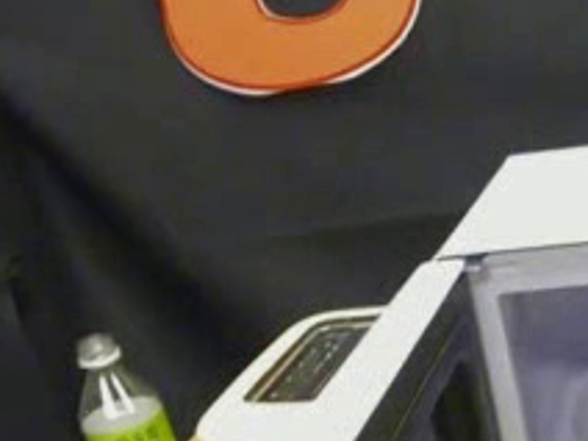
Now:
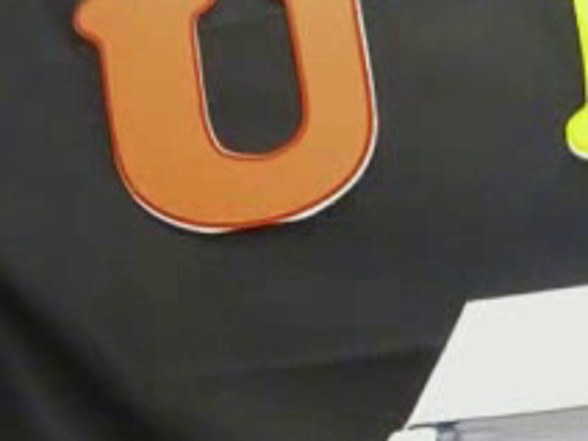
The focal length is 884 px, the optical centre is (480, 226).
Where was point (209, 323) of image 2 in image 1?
[255, 188]
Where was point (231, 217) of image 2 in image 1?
[278, 79]
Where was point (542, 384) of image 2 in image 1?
[573, 224]
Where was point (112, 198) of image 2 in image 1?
[161, 64]
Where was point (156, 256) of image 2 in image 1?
[204, 119]
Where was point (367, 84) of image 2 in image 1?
out of view
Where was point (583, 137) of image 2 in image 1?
out of view
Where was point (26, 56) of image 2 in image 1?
out of view
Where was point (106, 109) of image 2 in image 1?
out of view
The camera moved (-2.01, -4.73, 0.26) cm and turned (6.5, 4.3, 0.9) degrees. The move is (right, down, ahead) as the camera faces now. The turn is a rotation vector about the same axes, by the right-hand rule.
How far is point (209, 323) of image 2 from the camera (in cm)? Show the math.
Same point in image 1: (255, 188)
Lens distortion: too large to triangulate
Depth by eye ≈ 78.5 cm
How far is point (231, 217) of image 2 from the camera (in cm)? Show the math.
Same point in image 1: (278, 79)
Lens distortion: too large to triangulate
Depth by eye ≈ 78.0 cm
